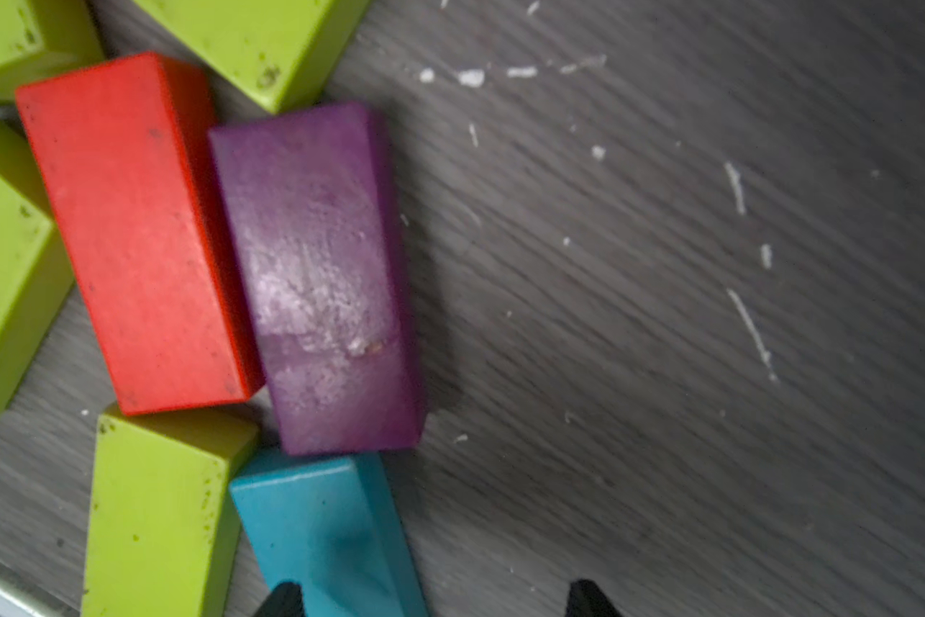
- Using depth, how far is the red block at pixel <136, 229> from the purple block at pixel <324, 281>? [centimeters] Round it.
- Roughly 4 centimeters
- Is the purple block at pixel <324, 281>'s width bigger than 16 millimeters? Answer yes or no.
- Yes
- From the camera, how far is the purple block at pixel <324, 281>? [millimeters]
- Roughly 87 millimeters
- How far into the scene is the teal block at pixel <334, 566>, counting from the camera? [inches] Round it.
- Roughly 4 inches
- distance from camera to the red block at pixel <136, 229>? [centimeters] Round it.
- Roughly 9 centimeters
